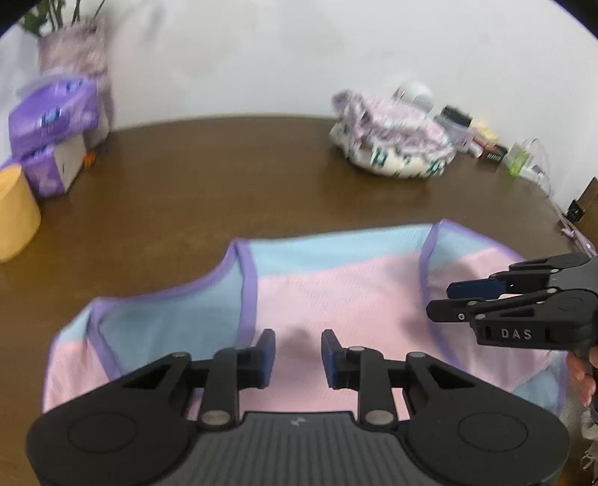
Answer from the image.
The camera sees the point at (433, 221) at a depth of 331 mm.
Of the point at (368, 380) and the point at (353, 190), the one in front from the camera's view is the point at (368, 380).
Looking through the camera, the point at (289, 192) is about 317 mm away.
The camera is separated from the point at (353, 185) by 351 mm.
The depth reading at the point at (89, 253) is 217 mm.
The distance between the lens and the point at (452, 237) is 309 mm.
